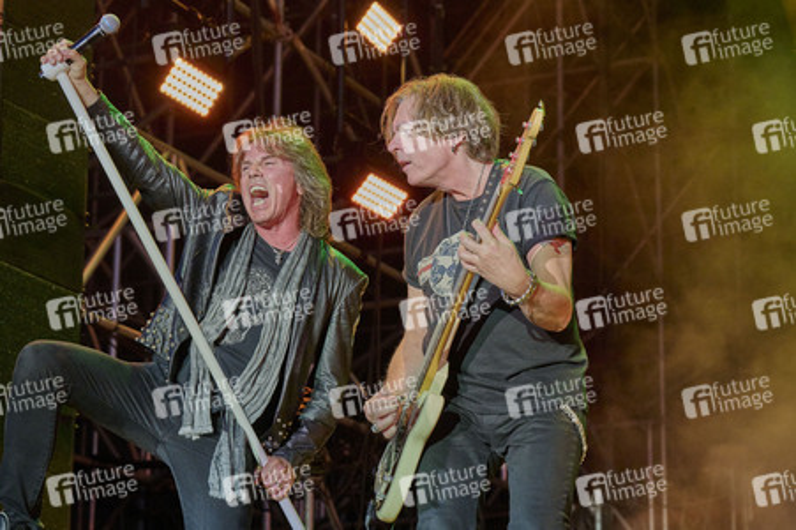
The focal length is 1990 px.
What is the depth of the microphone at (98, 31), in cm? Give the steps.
Edge pixels: (43, 78), (118, 17)
Actual size across the view ≈ 24.6 cm
Size in pixels = √((118 - 43)² + (78 - 17)²) = 97 px
Distance from the camera = focal length × actual size / size in pixels = 1990 × 24.6 / 97 = 504.7 cm
